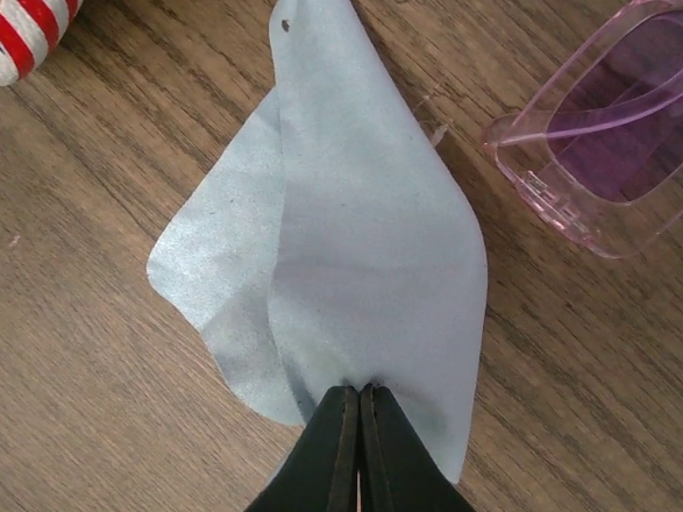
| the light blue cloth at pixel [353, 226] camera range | 0.131 m. |
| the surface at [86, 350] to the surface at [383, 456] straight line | 0.121 m. |
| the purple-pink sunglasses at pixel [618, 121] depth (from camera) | 0.124 m. |
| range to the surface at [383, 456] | 0.066 m. |
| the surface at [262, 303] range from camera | 0.143 m. |
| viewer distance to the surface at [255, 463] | 0.149 m. |
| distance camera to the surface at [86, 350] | 0.148 m. |
